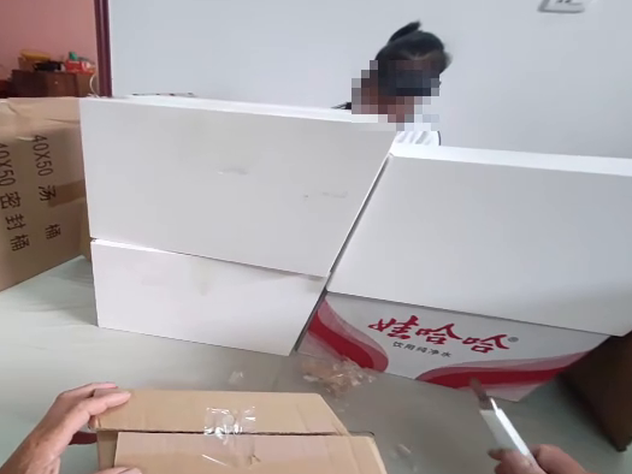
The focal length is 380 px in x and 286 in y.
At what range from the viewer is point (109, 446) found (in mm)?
215

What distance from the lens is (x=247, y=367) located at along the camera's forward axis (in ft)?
1.877

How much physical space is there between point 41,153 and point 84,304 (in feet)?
1.251

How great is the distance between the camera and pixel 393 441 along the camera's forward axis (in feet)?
1.672

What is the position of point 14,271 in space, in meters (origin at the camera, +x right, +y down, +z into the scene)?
(-0.603, 0.070, 0.639)

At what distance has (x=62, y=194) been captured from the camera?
71.7cm

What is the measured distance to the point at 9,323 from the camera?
519mm

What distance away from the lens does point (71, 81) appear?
14.966ft

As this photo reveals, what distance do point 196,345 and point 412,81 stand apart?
114.6 centimetres

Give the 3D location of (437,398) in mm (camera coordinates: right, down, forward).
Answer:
(183, 328, 624)

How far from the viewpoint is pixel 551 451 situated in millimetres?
347

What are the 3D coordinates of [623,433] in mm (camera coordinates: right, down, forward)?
(390, 353, 608)

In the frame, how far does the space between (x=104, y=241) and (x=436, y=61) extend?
3.774 feet

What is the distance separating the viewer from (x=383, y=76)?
1.349 metres

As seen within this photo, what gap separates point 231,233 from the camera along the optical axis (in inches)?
19.98
